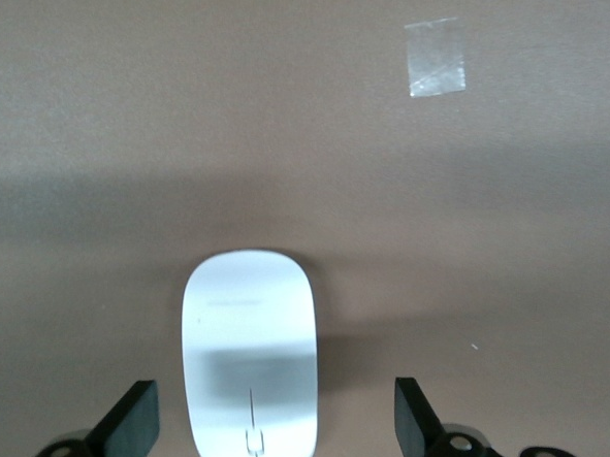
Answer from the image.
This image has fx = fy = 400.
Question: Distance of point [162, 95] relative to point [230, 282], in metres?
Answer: It's about 0.085 metres.

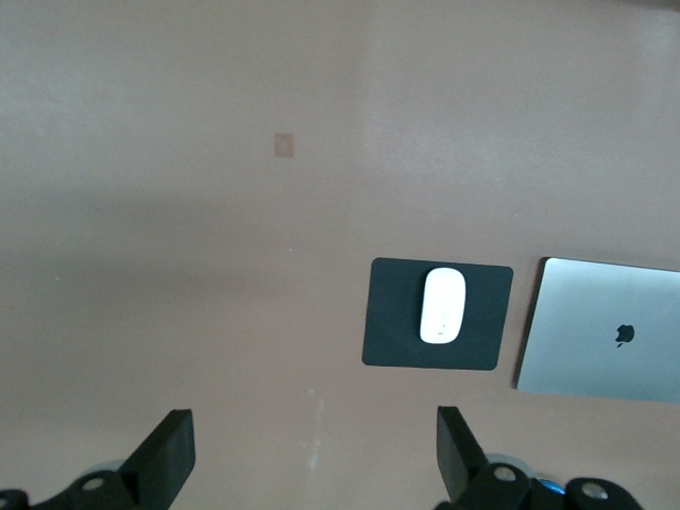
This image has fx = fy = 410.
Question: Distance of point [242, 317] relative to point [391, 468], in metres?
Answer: It's about 0.345 metres.

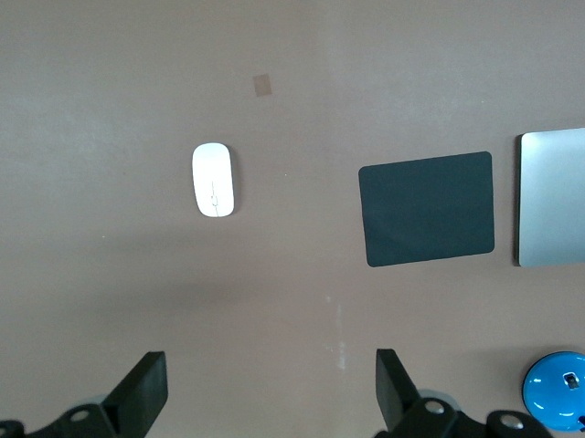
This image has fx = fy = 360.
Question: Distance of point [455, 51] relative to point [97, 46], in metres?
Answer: It's about 0.522 metres.

